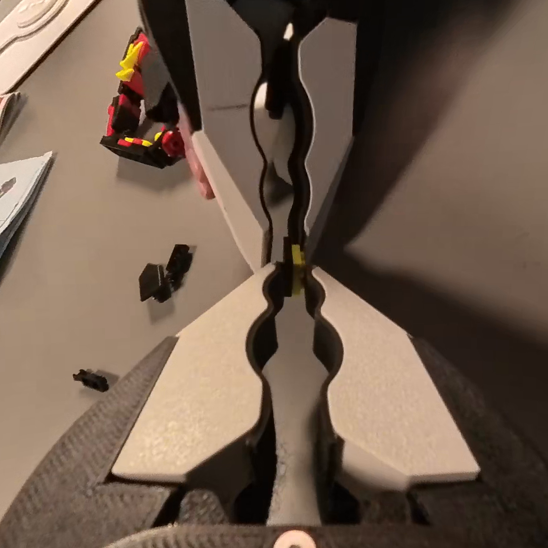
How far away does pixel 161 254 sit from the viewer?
219 millimetres

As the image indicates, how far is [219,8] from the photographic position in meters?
0.135

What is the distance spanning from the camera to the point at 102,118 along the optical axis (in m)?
0.314

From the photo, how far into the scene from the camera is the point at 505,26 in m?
0.190

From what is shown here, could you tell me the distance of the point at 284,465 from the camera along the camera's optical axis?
138mm

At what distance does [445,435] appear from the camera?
66 millimetres

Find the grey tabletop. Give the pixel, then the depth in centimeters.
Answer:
(61, 341), 22.0 centimeters

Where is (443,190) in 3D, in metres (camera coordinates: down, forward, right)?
(-0.036, 0.163, 0.077)

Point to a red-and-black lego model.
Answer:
[141, 110]

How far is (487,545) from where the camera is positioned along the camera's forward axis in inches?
1.93

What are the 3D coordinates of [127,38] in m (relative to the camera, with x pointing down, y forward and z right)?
(-0.206, 0.357, -0.128)

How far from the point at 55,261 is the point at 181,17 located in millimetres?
186

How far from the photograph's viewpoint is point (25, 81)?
16.00 inches

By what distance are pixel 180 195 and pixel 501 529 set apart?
223 mm

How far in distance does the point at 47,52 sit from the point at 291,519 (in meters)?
0.481

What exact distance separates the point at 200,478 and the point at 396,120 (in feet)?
0.619
